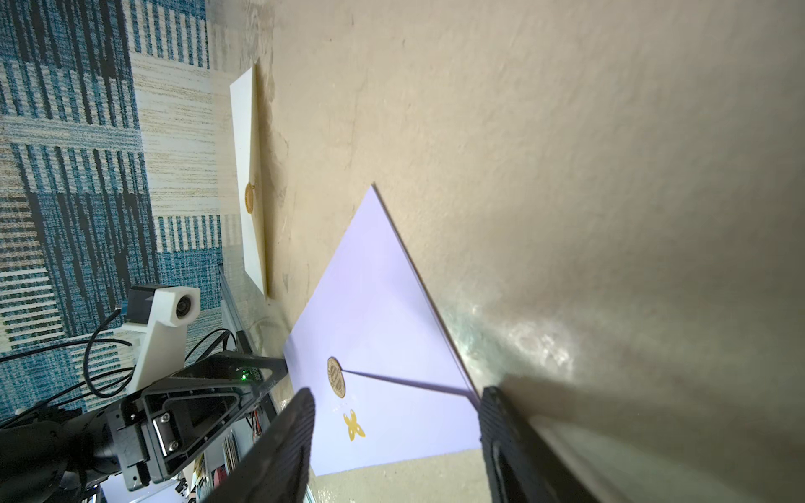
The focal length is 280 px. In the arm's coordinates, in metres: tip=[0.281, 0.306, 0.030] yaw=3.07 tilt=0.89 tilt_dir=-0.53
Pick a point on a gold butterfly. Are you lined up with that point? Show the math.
Gold butterfly: pixel (350, 421)
Where the gripper would land, going straight down: (447, 380)
Error right in the picture ≈ -0.083 m
Error up in the picture ≈ -0.065 m
Picture right, in the arm's axes = (cos(yaw), sin(yaw)) = (cos(3.07), sin(3.07)) = (-0.997, 0.072)
Picture up, in the arm's axes = (-sin(yaw), cos(yaw)) = (-0.072, -0.997)
Move = error right * picture right + error up * picture up = -0.083 * (-0.997, 0.072) + (-0.065) * (-0.072, -0.997) = (0.087, 0.059) m
Goal = tip + move = (0.281, 0.306) + (0.087, 0.059) = (0.368, 0.365) m
Distance to move = sqrt(0.087^2 + 0.059^2) = 0.105 m
Lined up (within 0.02 m)? 0.105 >= 0.02, so no
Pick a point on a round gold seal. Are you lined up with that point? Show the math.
Round gold seal: pixel (333, 367)
Where the gripper would land, going straight down: (447, 380)
Error right in the picture ≈ -0.103 m
Error up in the picture ≈ -0.038 m, after correcting for the viewing angle (in raw pixels, the point is above the landing spot)
Picture right, in the arm's axes = (cos(yaw), sin(yaw)) = (cos(3.07), sin(3.07)) = (-0.997, 0.072)
Picture up, in the arm's axes = (-sin(yaw), cos(yaw)) = (-0.072, -0.997)
Move = error right * picture right + error up * picture up = -0.103 * (-0.997, 0.072) + (-0.038) * (-0.072, -0.997) = (0.105, 0.030) m
Goal = tip + move = (0.281, 0.306) + (0.105, 0.030) = (0.386, 0.336) m
Distance to move = sqrt(0.105^2 + 0.030^2) = 0.109 m
Lined up (within 0.02 m)? 0.109 >= 0.02, so no
